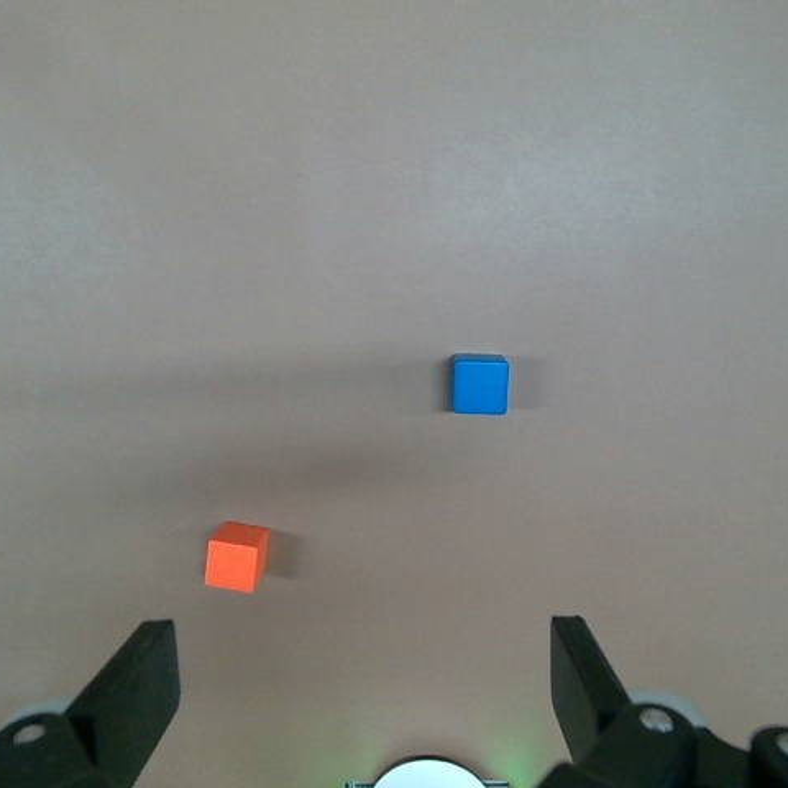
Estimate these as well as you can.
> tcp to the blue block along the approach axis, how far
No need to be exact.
42 centimeters forward.
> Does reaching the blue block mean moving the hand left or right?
My answer: right.
